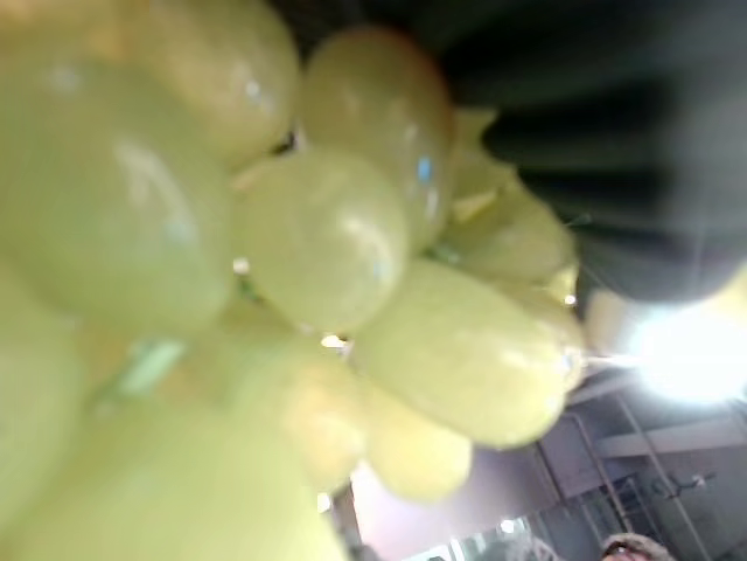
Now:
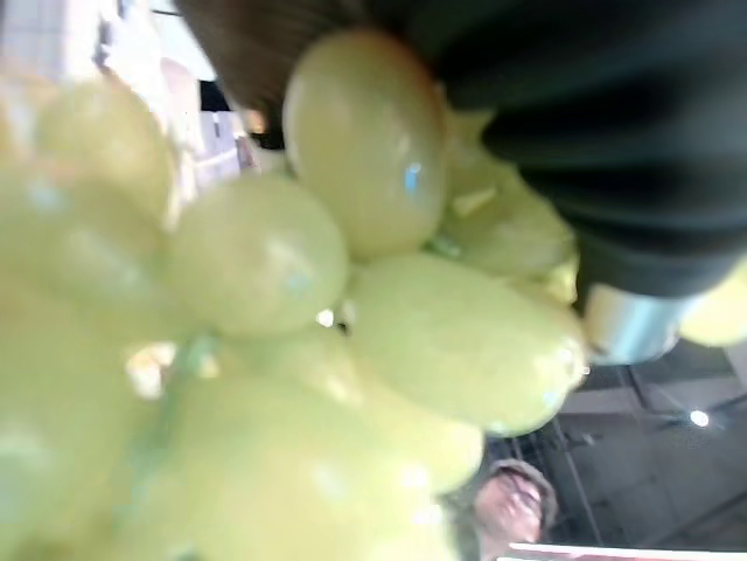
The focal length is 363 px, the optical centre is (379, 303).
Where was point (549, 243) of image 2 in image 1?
moved
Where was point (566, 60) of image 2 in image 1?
on the gripper
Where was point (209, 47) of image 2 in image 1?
moved
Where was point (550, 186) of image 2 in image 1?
on the gripper
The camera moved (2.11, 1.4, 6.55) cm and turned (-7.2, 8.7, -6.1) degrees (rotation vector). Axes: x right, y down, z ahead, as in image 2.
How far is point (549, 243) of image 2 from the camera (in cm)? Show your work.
Same point in image 1: it moved, so can't triangulate
Depth ~ 7.2 cm
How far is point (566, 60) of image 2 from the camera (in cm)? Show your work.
Same point in image 1: it moves with the camera, so can't triangulate
Depth ~ 4.3 cm
